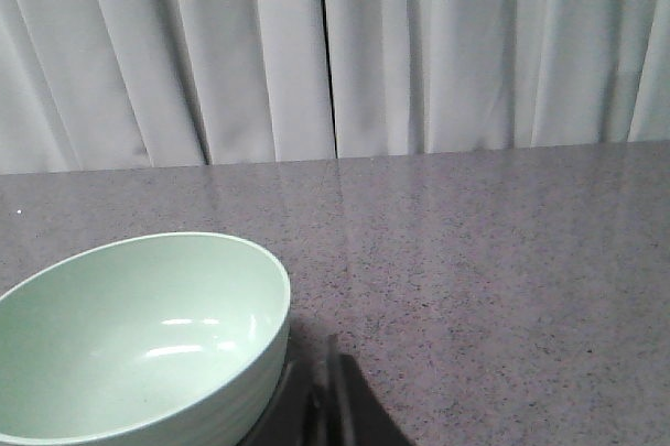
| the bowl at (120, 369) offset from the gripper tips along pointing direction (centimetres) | 24.5 |
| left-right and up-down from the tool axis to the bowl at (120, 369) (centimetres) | left 14.7 / down 15.0 |
